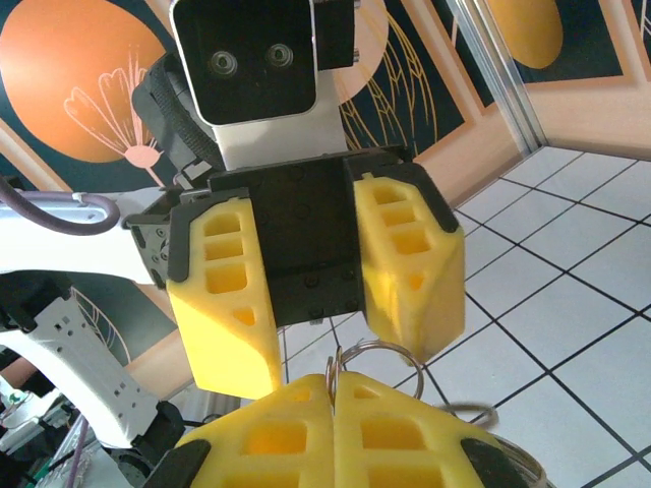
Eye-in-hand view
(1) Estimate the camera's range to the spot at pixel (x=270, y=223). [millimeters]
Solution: Approximately 158 mm.
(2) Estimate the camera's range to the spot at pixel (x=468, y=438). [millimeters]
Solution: Approximately 63 mm.
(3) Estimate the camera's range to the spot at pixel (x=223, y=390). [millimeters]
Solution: Approximately 108 mm.
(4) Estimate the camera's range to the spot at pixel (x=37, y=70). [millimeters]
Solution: Approximately 638 mm.
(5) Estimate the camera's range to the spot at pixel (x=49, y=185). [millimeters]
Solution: Approximately 701 mm.
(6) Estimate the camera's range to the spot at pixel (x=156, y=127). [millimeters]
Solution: Approximately 228 mm.
